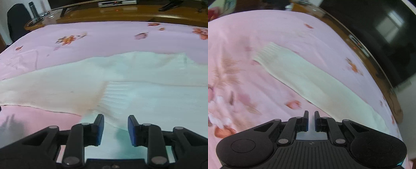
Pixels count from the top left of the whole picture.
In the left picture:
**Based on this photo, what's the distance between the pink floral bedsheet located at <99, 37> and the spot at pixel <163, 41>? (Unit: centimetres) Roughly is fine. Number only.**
17

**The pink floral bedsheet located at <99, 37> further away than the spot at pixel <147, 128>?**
yes

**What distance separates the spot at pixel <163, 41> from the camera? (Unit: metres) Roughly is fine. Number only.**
0.31

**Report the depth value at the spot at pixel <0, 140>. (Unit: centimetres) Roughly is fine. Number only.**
22

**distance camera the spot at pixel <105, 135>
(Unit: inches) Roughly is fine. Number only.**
7

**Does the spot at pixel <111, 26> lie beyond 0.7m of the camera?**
no

